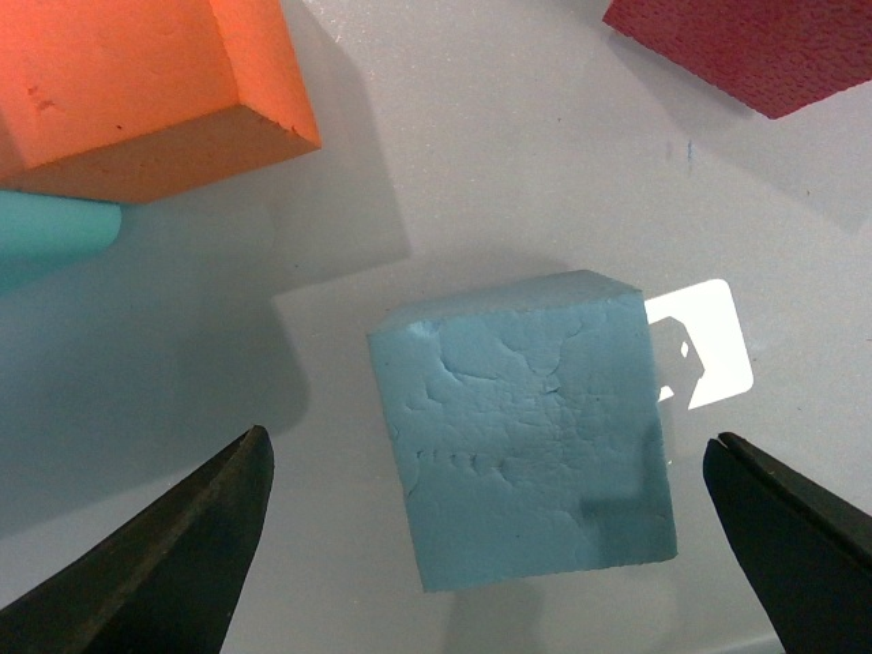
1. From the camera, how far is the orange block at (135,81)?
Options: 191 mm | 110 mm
110 mm
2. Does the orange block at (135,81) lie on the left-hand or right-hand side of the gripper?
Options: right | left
left
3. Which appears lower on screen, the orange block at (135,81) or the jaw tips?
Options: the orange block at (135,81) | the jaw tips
the jaw tips
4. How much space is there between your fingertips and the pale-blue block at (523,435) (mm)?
13 mm
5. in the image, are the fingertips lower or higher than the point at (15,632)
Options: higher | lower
higher
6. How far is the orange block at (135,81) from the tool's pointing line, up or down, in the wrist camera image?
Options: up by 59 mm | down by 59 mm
up by 59 mm
